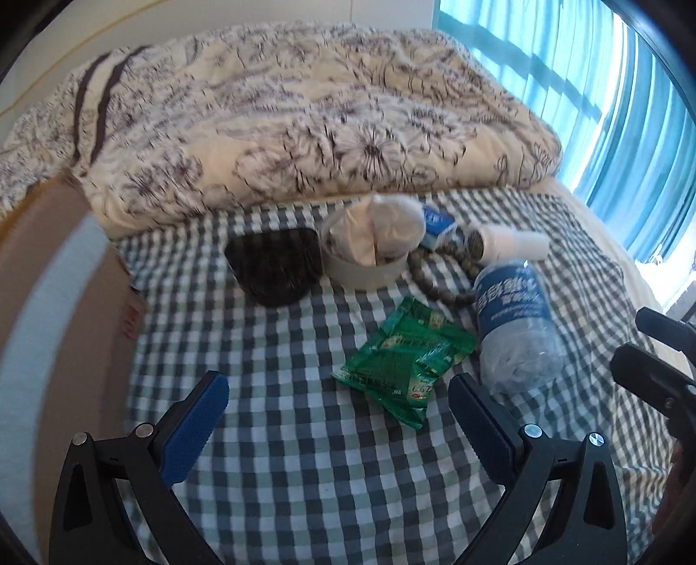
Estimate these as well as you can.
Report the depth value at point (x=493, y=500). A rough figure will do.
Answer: Approximately 4 in
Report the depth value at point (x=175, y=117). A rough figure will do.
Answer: Approximately 13 in
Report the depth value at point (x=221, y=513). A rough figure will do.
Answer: Approximately 4 in
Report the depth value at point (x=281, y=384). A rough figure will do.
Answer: Approximately 7 in
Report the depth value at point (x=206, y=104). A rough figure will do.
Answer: Approximately 13 in
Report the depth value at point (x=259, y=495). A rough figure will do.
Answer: Approximately 5 in
